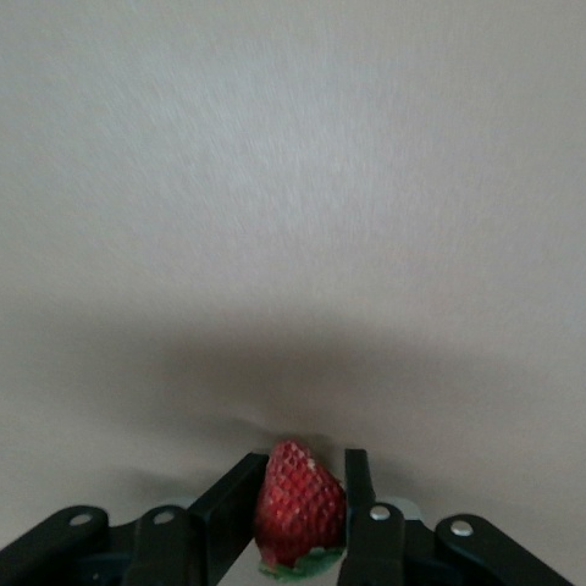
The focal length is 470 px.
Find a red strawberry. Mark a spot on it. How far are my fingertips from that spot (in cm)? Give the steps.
Where the fingertips would meet: at (301, 477), depth ≈ 16.4 cm
Red strawberry: at (300, 503), depth ≈ 12.9 cm
Forward = object depth - fingertip depth = 12.9 - 16.4 = -3.5 cm
Right of the fingertips ≈ 0.2 cm
Down from the fingertips ≈ -0.6 cm
Distance = sqrt(forward^2 + right^2 + down^2) = sqrt((-3.5)^2 + 0.2^2 + (-0.6)^2) = 3.6 cm
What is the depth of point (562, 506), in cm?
17.1
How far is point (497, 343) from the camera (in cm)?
16.2
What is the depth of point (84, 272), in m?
0.145
